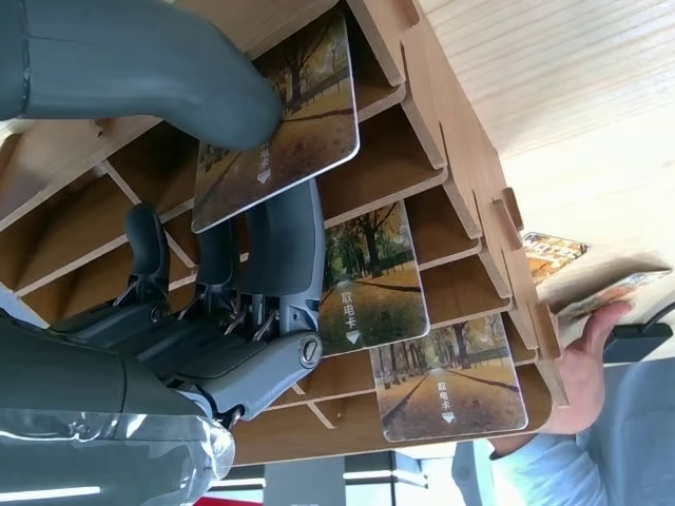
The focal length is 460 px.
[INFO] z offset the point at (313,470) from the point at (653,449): 0.39 m
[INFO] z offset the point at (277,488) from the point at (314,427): 0.74 m
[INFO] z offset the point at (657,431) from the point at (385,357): 0.40 m
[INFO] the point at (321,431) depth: 0.20 m
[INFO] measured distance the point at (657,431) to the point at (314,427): 0.57 m
